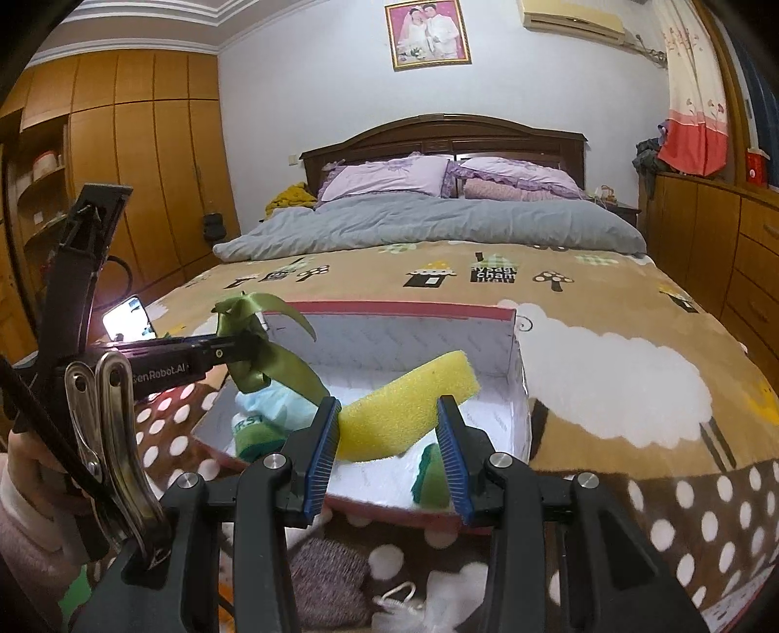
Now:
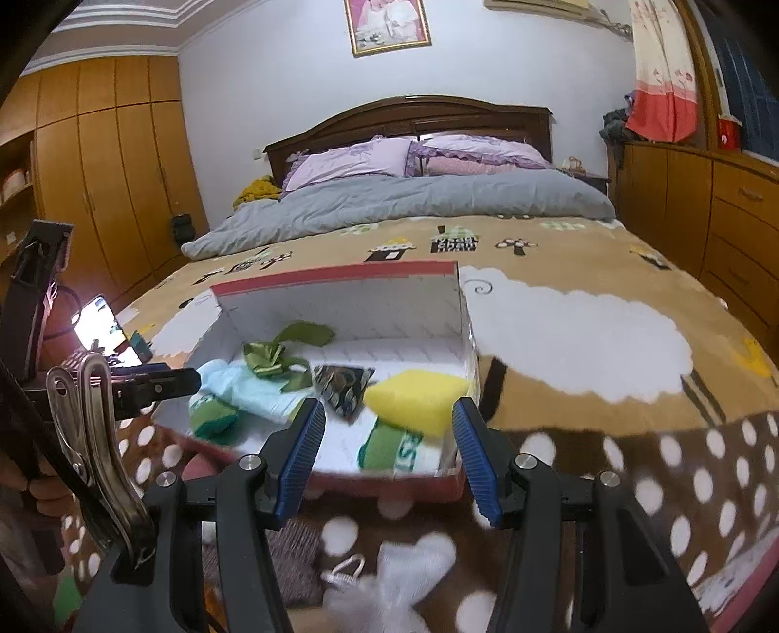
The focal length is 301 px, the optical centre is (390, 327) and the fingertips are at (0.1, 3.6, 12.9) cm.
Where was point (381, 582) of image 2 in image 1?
[429, 606]
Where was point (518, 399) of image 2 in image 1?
[557, 441]
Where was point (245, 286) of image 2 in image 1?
[298, 309]
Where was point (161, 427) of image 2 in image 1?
[199, 441]
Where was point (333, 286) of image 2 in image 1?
[391, 320]
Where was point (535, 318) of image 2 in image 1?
[573, 359]
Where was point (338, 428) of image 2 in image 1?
[388, 459]
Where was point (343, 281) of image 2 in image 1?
[402, 316]
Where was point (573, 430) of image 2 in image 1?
[604, 473]
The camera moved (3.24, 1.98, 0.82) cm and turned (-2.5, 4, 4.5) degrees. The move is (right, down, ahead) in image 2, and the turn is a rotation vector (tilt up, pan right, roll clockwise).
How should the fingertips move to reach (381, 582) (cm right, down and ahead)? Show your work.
In image 1: (429, 606)
Lens distortion: too large to triangulate
Depth by eye ≈ 11.8 cm
Right of the camera ≈ -0.5 cm
Down from the camera ≈ 13.7 cm
From the fingertips = (right, down, depth) - fingertips = (-0.5, 13.7, 11.8) - (0.1, 3.6, 12.9) = (-0.6, 10.1, -1.1) cm
Would the fingertips close on that exact spot? no
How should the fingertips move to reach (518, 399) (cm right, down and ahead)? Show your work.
In image 1: (557, 441)
Lens distortion: too large to triangulate
Depth by eye ≈ 22.1 cm
Right of the camera ≈ 10.3 cm
Down from the camera ≈ 5.8 cm
From the fingertips = (right, down, depth) - fingertips = (10.3, 5.8, 22.1) - (0.1, 3.6, 12.9) = (10.2, 2.2, 9.2) cm
Would the fingertips close on that exact spot? no
